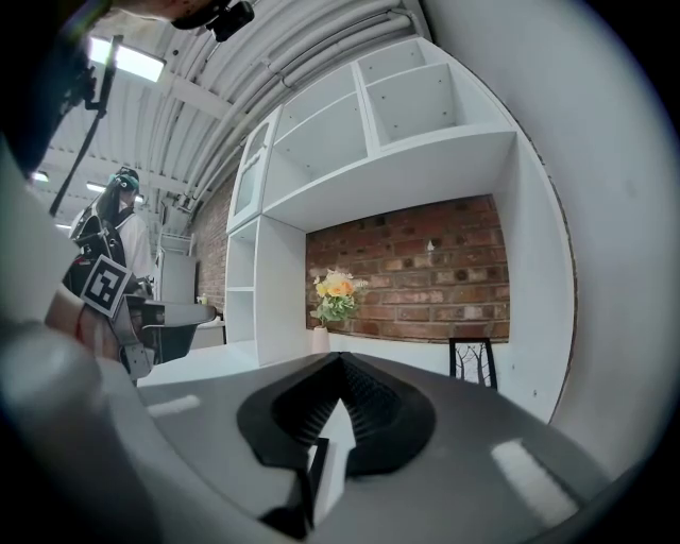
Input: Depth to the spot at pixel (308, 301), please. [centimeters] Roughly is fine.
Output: 75 cm, roughly.
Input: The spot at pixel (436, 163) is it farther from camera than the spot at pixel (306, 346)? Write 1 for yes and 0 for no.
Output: 0
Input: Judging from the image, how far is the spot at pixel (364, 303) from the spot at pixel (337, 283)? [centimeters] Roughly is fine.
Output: About 22 cm, straight-line.
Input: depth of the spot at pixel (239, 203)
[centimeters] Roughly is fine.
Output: It's 61 cm away.
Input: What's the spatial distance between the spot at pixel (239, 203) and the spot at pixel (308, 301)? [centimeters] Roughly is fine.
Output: It's about 55 cm.
